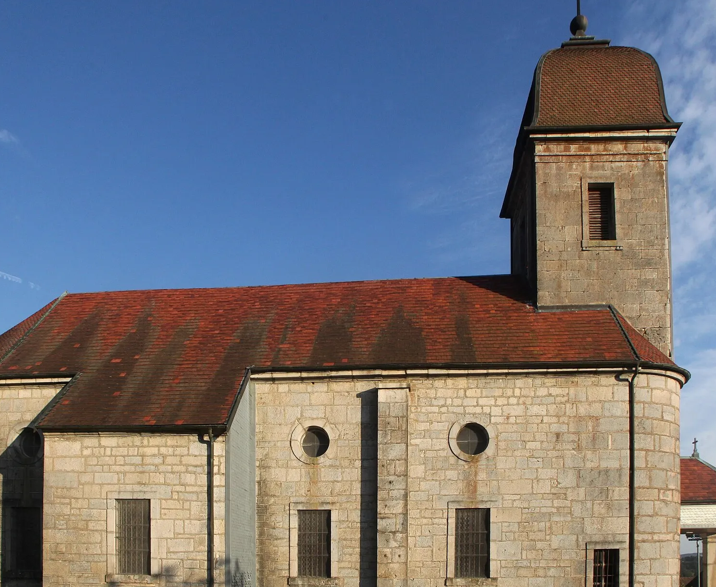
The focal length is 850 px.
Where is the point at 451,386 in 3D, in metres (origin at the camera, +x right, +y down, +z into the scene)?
(2.13, 2.12, 19.47)

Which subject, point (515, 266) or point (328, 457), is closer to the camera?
point (328, 457)

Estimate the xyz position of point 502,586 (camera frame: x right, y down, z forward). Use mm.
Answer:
(3118, 6339, 18485)

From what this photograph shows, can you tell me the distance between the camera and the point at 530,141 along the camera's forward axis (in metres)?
22.2

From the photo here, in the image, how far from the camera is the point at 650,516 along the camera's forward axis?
60.6ft

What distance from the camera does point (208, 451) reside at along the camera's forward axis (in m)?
18.1

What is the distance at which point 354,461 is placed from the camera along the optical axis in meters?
19.5

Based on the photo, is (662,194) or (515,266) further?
(515,266)

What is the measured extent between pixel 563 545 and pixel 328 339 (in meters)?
7.14

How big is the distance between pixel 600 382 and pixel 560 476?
2.26m

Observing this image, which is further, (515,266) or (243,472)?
(515,266)

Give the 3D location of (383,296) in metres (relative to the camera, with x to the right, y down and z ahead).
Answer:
(0.68, 0.07, 22.62)

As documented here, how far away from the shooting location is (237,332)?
2168 cm

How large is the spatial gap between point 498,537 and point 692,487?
29.6 feet

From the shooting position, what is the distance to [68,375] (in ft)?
67.9

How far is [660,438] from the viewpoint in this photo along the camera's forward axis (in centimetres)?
1896

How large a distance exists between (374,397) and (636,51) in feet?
39.3

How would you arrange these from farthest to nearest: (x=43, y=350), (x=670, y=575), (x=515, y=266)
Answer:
(x=515, y=266) > (x=43, y=350) > (x=670, y=575)

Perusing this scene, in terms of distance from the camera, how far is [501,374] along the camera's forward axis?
19.3 meters

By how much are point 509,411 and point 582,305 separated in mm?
3844

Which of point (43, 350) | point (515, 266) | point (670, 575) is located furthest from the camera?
point (515, 266)

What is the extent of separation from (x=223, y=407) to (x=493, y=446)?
19.8 ft

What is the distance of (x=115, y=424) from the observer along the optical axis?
60.4 ft
